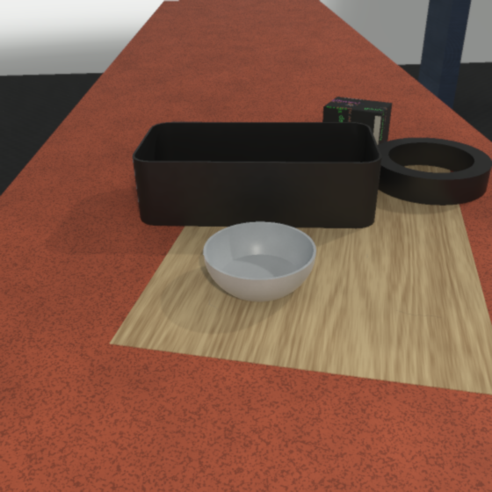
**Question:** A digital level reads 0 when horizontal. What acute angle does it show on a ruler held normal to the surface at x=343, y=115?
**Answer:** 0 degrees

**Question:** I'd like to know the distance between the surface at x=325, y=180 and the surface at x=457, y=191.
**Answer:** 12.7 cm

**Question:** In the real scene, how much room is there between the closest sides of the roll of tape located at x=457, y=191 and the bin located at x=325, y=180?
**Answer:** 0.8 cm

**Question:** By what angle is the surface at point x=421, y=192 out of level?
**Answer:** 90 degrees

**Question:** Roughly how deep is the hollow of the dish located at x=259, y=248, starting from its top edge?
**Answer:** 2.2 cm

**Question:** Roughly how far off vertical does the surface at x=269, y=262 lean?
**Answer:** 90 degrees

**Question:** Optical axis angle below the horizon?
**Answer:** 30 degrees

